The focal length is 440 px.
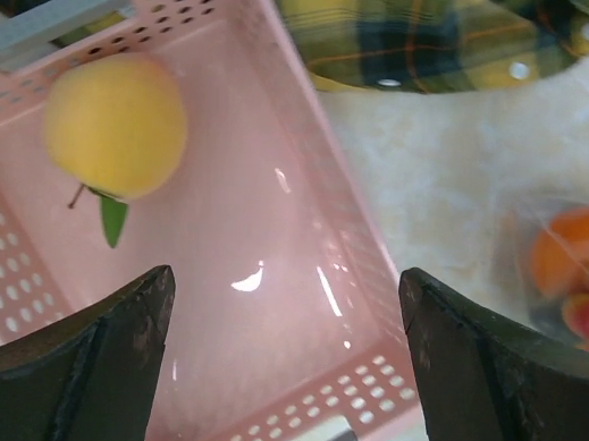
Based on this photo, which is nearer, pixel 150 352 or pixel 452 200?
pixel 150 352

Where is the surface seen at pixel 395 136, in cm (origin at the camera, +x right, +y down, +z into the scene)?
(7.6, -6.3, 33.5)

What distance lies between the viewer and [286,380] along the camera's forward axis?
1.105ft

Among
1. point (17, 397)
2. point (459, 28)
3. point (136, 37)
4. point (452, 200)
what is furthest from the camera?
point (452, 200)

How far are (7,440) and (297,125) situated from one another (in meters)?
0.25

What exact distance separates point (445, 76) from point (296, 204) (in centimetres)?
14.5

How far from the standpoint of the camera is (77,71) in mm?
239

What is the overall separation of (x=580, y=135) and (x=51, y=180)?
0.40m

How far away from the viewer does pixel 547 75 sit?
341mm

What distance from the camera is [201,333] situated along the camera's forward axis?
32.3 centimetres

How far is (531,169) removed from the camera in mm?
355

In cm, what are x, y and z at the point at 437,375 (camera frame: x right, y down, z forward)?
(3.7, 4.0, 11.4)

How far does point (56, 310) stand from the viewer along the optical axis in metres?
0.28

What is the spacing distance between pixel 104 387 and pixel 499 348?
0.08 metres

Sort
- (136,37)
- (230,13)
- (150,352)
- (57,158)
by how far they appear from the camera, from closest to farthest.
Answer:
(150,352) < (57,158) < (136,37) < (230,13)

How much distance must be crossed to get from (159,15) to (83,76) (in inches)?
2.27

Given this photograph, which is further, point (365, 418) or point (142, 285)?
point (365, 418)

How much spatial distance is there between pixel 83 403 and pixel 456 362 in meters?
0.08

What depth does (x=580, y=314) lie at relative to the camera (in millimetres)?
287

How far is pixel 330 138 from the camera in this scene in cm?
24.1

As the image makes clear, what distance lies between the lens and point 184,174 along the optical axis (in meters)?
0.31

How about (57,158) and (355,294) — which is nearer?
(57,158)

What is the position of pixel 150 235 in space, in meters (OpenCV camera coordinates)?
(-0.102, 0.010, 0.311)
